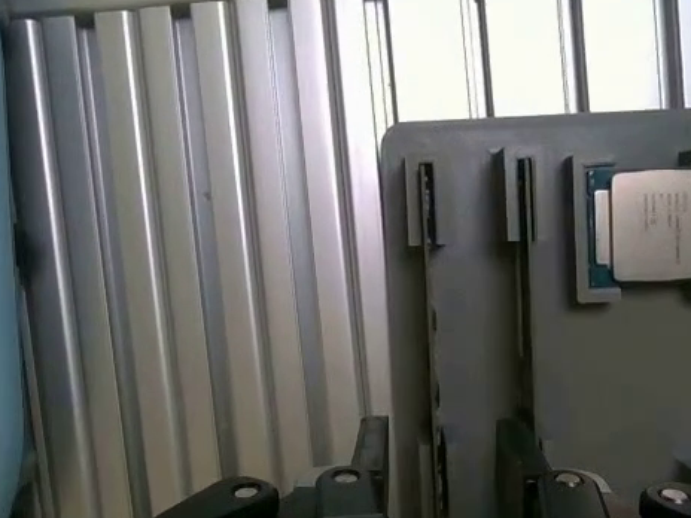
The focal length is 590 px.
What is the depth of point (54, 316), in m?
0.249
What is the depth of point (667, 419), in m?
0.241
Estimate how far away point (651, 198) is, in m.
0.223
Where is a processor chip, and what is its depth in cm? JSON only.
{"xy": [660, 234], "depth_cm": 22.3}
